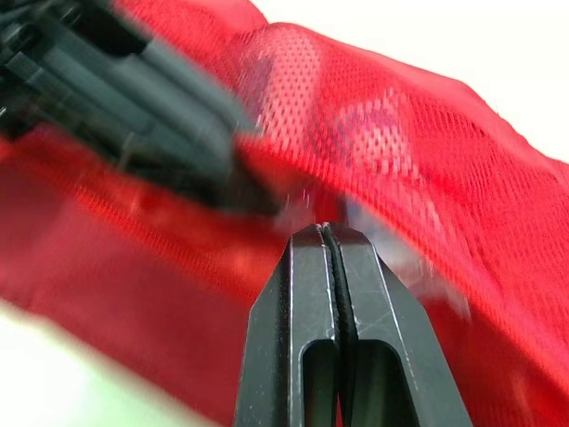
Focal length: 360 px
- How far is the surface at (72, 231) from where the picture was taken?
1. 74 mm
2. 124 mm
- 2.
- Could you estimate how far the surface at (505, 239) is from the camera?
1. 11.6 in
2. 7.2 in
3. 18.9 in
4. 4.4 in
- 4.
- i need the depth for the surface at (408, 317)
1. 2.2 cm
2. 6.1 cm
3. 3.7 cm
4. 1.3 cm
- 2.
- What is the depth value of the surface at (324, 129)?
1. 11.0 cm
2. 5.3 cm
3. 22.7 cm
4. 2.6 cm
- 1.
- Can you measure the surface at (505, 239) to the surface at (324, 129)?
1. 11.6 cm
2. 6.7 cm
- 2.
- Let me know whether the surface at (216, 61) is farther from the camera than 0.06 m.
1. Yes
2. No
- 1.
